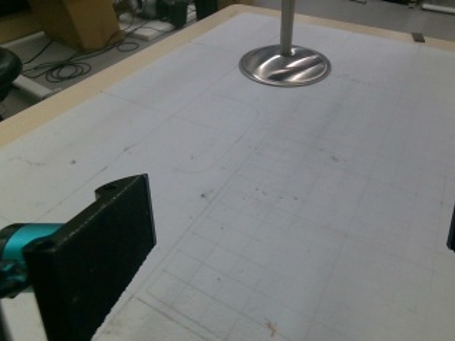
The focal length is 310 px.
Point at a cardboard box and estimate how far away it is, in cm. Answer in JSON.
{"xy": [78, 22], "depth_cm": 191.9}
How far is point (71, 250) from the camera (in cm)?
6.1
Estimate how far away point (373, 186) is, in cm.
31.0
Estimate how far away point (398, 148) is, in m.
0.355
